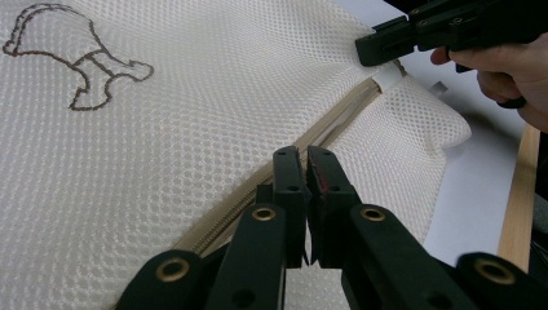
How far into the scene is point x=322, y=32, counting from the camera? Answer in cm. 24.9
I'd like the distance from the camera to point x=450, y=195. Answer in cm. 22.1
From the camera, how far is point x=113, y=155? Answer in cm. 14.7
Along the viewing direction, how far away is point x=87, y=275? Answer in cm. 9.6
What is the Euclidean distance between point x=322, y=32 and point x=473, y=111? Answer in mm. 185
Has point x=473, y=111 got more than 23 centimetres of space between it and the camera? Yep.
